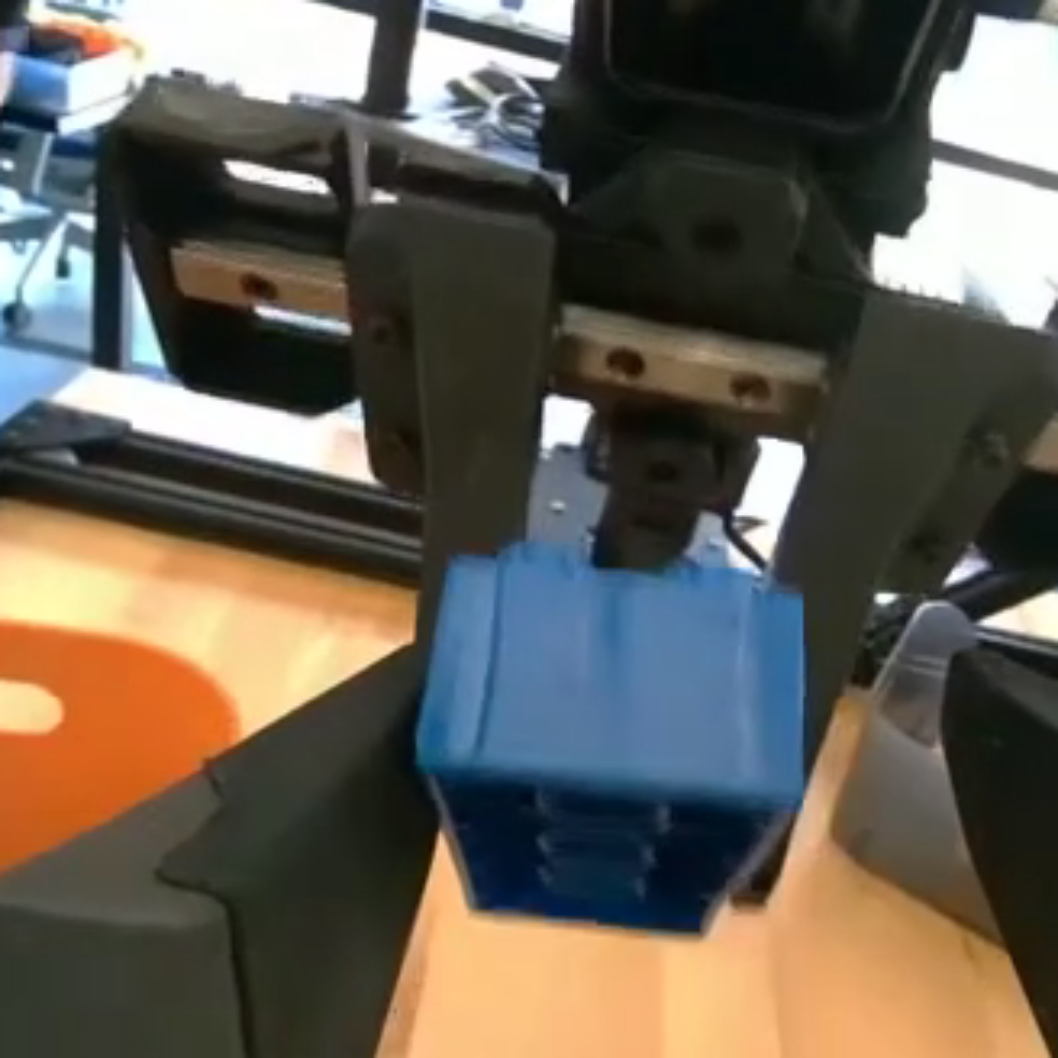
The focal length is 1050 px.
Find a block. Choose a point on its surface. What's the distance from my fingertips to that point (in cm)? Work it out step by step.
Where the fingertips would meet: pixel (703, 695), depth ~ 11.0 cm
Block: pixel (614, 682), depth ~ 8.3 cm
Forward = object depth - fingertip depth = 8.3 - 11.0 = -2.7 cm
Right of the fingertips ~ -0.9 cm
Down from the fingertips ~ -0.6 cm
Distance = sqrt(forward**2 + right**2 + down**2) = sqrt((-2.7)**2 + (-0.9)**2 + (-0.6)**2) = 2.9 cm
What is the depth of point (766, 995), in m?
0.41
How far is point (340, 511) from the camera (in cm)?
61.0
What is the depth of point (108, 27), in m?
1.75
